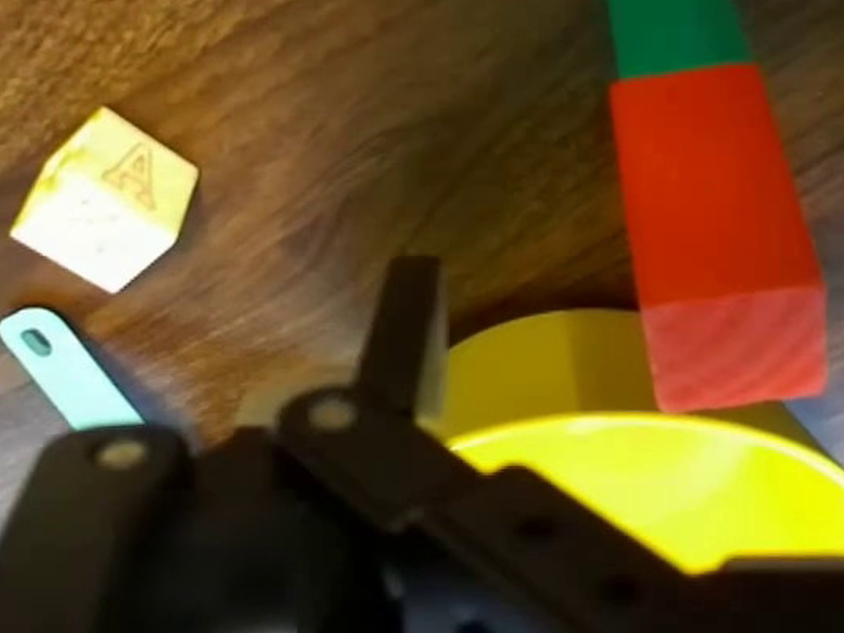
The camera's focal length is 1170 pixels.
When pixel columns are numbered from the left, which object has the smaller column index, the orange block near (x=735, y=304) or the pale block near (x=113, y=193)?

the pale block

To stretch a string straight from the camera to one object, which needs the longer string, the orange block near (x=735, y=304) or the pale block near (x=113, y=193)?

the pale block

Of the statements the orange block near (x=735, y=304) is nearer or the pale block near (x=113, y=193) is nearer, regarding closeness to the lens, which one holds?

the orange block is nearer

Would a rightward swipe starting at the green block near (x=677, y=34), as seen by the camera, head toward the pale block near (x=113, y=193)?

no

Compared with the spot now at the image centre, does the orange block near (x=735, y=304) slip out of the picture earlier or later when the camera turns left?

earlier

